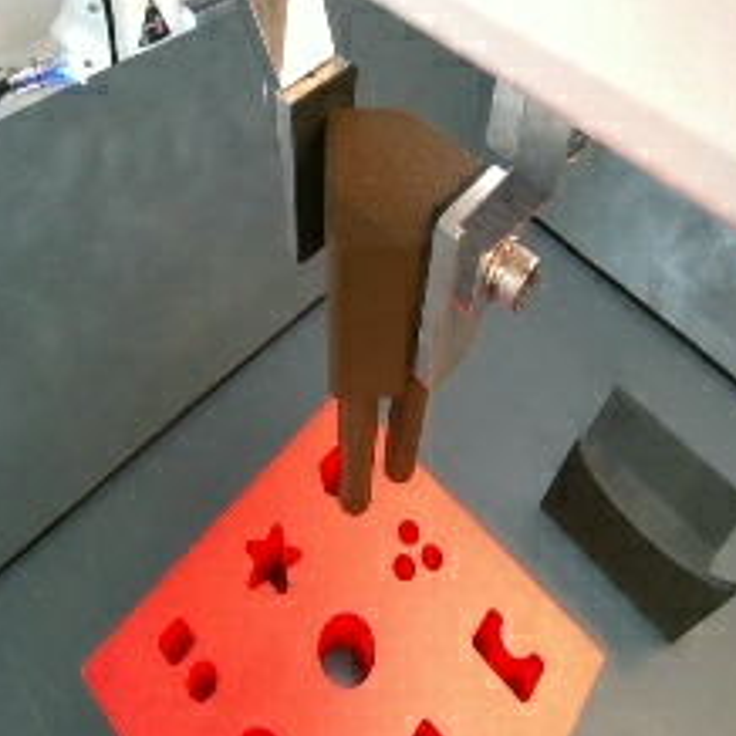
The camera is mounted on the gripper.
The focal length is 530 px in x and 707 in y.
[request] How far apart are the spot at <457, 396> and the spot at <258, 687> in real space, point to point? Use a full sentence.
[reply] The spot at <457, 396> and the spot at <258, 687> are 26.6 centimeters apart.
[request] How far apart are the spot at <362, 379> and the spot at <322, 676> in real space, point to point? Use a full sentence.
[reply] The spot at <362, 379> and the spot at <322, 676> are 22.1 centimeters apart.
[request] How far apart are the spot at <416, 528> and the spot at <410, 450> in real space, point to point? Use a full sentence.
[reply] The spot at <416, 528> and the spot at <410, 450> are 19.2 centimeters apart.
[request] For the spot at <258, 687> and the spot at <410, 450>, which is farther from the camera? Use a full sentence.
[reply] Ranking the spot at <258, 687> and the spot at <410, 450> by depth, the farther comes out as the spot at <258, 687>.
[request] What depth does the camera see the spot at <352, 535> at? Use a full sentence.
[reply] In this image, the depth of the spot at <352, 535> is roughly 35.8 centimeters.
